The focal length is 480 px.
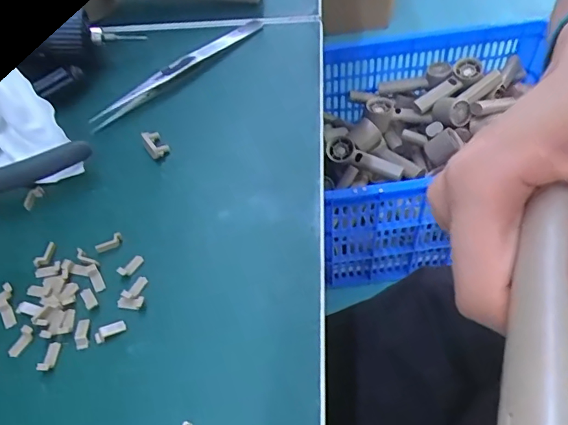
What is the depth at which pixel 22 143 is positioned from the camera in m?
0.261

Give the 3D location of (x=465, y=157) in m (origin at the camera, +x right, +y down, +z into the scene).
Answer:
(0.060, -0.018, 0.160)

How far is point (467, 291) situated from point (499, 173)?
39mm

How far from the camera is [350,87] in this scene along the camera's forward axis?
3.554ft

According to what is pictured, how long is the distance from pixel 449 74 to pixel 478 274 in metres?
0.948

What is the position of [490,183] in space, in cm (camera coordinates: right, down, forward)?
(6.6, -0.9, 15.3)

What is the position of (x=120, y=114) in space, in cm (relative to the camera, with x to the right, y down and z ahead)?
(-9.2, -5.5, 27.3)

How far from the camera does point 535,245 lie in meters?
0.151

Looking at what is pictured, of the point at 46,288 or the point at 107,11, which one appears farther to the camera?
the point at 107,11

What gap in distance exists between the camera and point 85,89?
28.8 cm

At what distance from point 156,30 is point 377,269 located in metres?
0.752

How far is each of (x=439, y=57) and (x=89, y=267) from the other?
974 mm

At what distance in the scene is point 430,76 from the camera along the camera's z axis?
1036mm

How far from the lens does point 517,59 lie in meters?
1.002

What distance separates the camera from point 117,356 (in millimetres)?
189

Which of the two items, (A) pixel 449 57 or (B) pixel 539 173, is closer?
(B) pixel 539 173

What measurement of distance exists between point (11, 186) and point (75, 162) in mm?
32

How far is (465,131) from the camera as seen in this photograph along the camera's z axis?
92.2 cm

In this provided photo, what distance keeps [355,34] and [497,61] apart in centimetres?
39.0

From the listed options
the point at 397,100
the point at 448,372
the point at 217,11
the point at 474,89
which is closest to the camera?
the point at 448,372

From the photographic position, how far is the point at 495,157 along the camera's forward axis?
157 millimetres

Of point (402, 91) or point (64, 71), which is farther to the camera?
point (402, 91)

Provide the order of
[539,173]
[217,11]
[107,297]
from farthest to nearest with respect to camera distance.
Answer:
[217,11] > [107,297] > [539,173]
